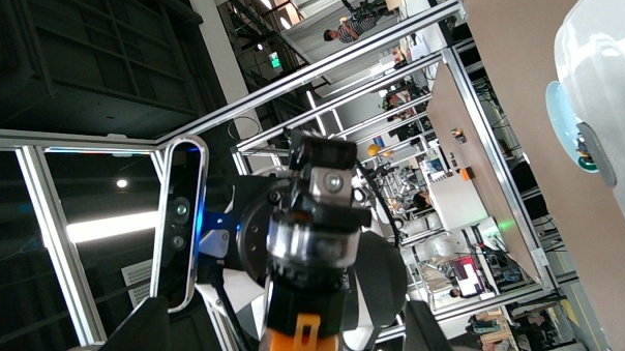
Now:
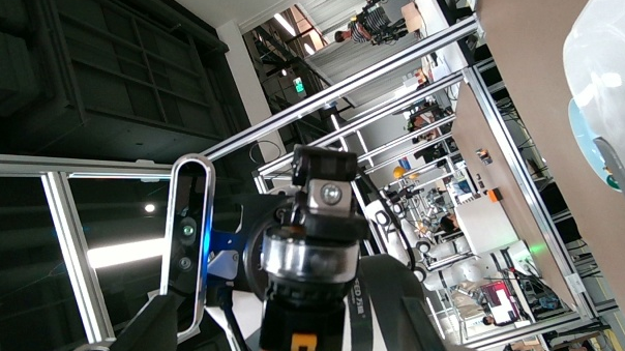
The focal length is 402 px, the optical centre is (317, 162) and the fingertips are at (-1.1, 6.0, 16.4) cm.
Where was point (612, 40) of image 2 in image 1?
[604, 33]
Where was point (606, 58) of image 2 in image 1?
[597, 49]
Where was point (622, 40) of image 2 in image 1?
[614, 33]
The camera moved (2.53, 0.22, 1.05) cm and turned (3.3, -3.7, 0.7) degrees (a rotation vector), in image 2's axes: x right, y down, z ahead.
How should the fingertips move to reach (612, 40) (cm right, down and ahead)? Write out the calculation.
Match in image 1: (604, 33)
Lens distortion: small
With the camera's turn undone = (604, 33) rotated by (-3.3, 3.7, -0.7) degrees = (638, 49)
Shift in x = 638 − 612 = 26 px
Pixels from centre = 638 − 317 = 321 px
Depth = (focal length × move right − pixels from centre × move ahead) ÷ shift = (402 × 2.53 − 321 × 1.05) ÷ 26 = (1017.06 − 337.05) ÷ 26 = 680.01 ÷ 26 = 26.2 cm
Right of the camera ≈ 19.5 cm
Down from the camera ≈ -8.0 cm
Offset = (right, down, depth) − fingertips = (19.5, -8.0, 26.2) − (-1.1, 6.0, 16.4) = (20.6, -14.0, 9.8) cm
Between the fingers? no
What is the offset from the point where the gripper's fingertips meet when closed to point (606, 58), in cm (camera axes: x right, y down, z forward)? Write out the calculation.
Match in image 1: (597, 49)
Lens distortion: small
With the camera's turn undone = (597, 49) rotated by (-3.3, 3.7, -0.7) degrees = (631, 65)
Shift in x = 631 − 606 = 25 px
Pixels from centre = 631 − 317 = 314 px
Depth = (focal length × move right − pixels from centre × move ahead) ÷ shift = (402 × 2.53 − 314 × 1.05) ÷ 25 = (1017.06 − 329.7) ÷ 25 = 687.36 ÷ 25 = 27.5 cm
Right of the camera ≈ 20.1 cm
Down from the camera ≈ -7.2 cm
Offset = (right, down, depth) − fingertips = (20.1, -7.2, 27.5) − (-1.1, 6.0, 16.4) = (21.2, -13.2, 11.1) cm
Between the fingers? no
